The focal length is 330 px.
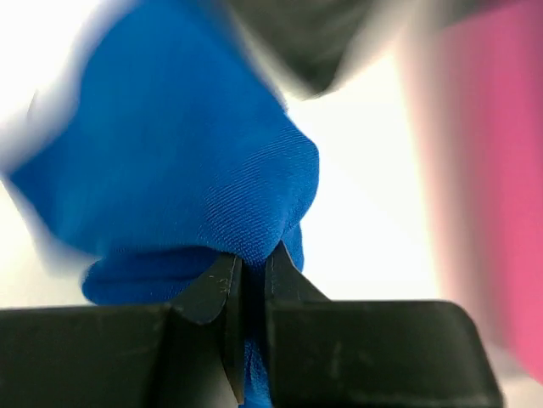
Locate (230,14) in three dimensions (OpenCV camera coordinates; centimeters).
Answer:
(-3.1, -13.2, 23.0)

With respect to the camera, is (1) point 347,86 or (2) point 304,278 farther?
(1) point 347,86

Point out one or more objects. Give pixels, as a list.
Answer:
- blue cloth [187, 153]

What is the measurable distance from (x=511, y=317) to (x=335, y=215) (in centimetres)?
20.7

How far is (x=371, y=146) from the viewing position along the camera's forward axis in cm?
29.7

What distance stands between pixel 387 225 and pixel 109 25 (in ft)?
0.885

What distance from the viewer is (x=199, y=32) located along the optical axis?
20.8 cm

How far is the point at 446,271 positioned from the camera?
0.333m

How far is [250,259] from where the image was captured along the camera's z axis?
0.110m

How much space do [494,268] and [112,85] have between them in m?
0.359

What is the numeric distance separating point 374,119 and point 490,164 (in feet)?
0.352

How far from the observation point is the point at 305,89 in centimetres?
27.1

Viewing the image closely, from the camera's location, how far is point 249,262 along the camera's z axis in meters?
0.110

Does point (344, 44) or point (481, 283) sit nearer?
point (344, 44)

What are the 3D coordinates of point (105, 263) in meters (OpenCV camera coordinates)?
(-0.085, 0.029, 0.167)

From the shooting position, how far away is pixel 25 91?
221 mm

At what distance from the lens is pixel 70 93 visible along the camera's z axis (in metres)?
0.217

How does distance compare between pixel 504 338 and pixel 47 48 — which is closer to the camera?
pixel 47 48
